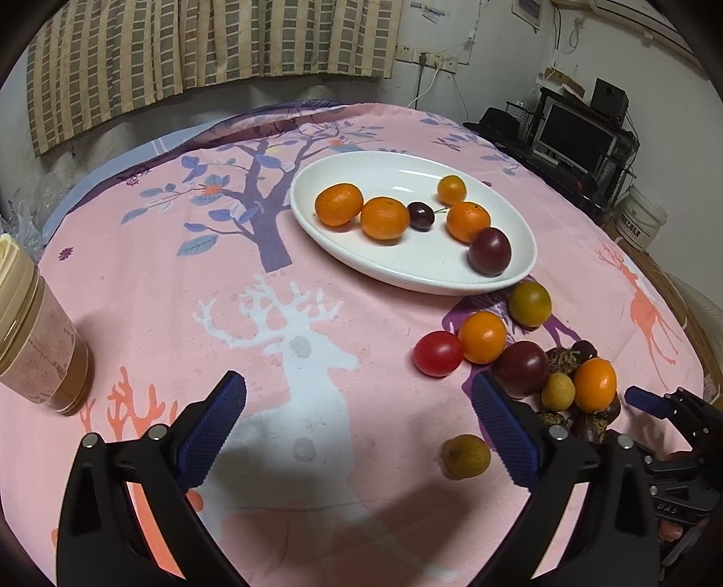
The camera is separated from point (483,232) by 21.8 cm.
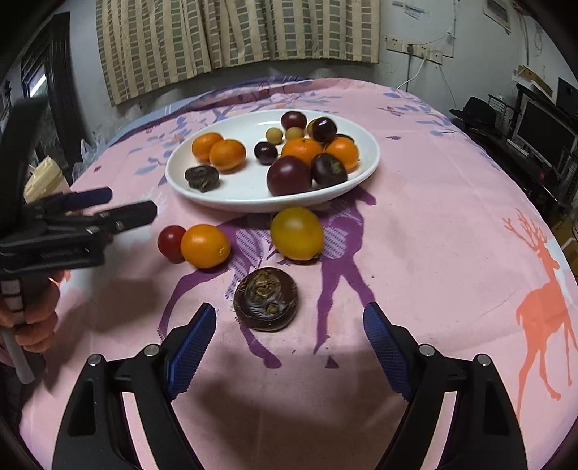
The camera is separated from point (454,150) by 27.3 cm.
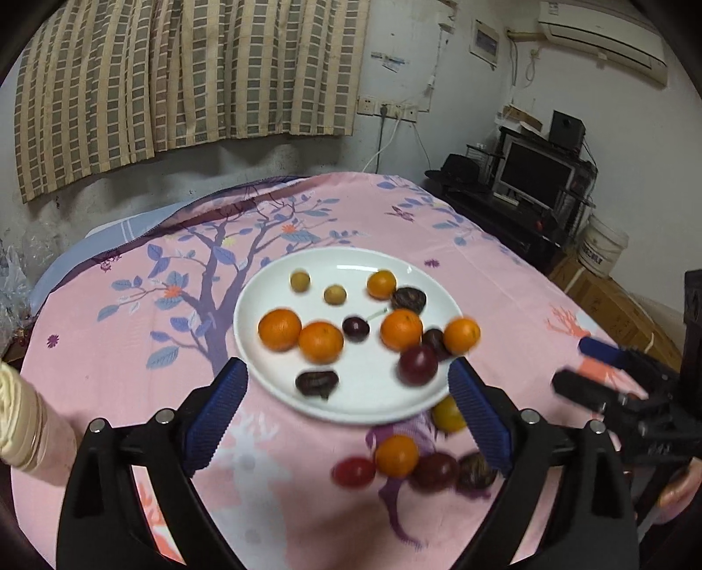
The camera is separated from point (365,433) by 21.2 cm.
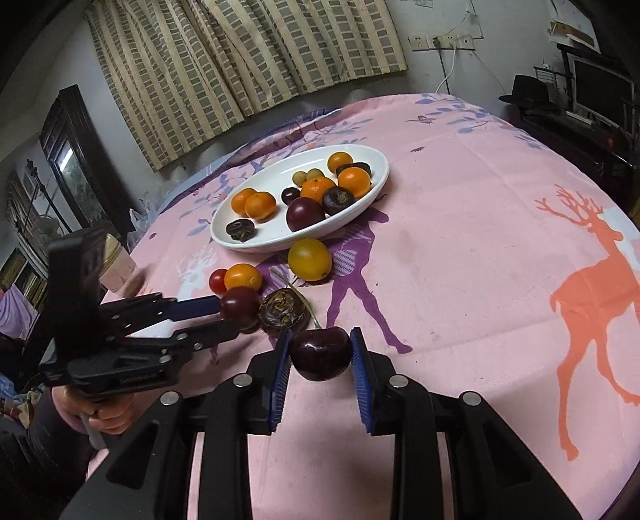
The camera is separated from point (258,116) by 100.0 cm.
